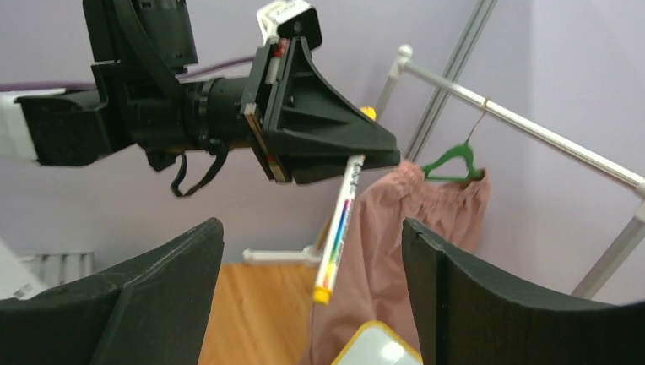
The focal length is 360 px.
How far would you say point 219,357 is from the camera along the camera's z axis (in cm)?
63.2

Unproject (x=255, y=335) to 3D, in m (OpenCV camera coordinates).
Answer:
(-0.128, 0.292, 0.698)

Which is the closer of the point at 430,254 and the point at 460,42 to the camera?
the point at 430,254

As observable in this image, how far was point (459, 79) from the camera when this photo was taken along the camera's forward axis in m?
0.909

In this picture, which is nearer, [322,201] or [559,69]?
[559,69]

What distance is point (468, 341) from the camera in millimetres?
78

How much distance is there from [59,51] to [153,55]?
1.350ft

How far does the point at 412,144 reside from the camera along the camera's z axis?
3.243ft

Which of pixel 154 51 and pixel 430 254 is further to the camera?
pixel 154 51

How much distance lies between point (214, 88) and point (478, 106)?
0.456 meters

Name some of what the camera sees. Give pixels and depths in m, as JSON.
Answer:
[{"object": "marker", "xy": [337, 231], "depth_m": 0.206}]

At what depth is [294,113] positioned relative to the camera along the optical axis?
0.779ft

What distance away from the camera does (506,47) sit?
81.3 centimetres

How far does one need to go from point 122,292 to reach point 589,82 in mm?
840

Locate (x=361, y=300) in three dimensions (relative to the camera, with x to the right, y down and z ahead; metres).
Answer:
(0.059, 0.176, 0.542)

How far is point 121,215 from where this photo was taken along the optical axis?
2.357 feet

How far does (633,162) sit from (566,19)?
1.033 ft

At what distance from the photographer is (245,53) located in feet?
2.185
